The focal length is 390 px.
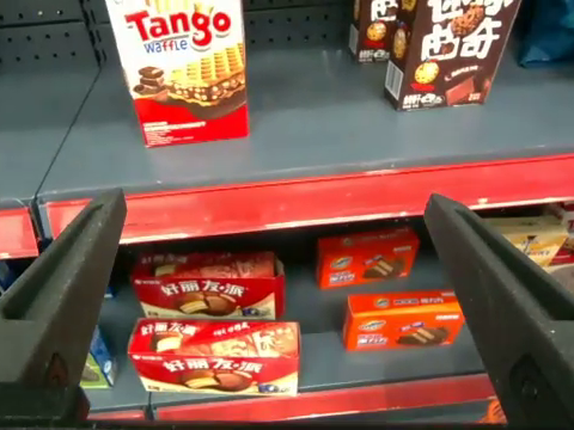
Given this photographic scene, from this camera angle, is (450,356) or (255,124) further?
(450,356)

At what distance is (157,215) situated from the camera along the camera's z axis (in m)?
0.307

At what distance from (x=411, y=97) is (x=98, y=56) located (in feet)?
1.302

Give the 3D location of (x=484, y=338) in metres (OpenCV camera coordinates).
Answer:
(0.047, 0.030, 0.098)

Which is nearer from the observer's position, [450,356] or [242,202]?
[242,202]

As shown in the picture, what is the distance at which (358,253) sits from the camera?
0.706 metres

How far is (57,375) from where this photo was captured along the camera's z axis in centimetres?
7.4

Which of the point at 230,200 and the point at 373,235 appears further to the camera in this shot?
the point at 373,235

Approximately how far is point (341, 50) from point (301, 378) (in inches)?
18.93

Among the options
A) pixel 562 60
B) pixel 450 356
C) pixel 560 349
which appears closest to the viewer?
pixel 560 349

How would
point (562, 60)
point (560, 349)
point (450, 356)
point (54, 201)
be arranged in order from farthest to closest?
point (450, 356)
point (562, 60)
point (54, 201)
point (560, 349)

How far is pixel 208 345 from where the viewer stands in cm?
52.8

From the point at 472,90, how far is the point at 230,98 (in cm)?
24.1

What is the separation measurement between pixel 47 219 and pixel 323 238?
0.537 m

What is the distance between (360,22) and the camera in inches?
18.05

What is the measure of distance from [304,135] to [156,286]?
39.6 centimetres

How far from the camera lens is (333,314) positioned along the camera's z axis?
69.6 cm

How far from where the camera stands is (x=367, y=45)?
474 millimetres

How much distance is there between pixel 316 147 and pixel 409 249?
0.440 meters

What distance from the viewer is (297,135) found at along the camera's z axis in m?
0.365

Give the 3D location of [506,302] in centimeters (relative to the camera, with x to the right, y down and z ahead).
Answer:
(4.7, 1.9, 9.0)

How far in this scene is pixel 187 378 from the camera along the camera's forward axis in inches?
21.89

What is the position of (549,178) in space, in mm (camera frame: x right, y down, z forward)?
(223, -31, 355)
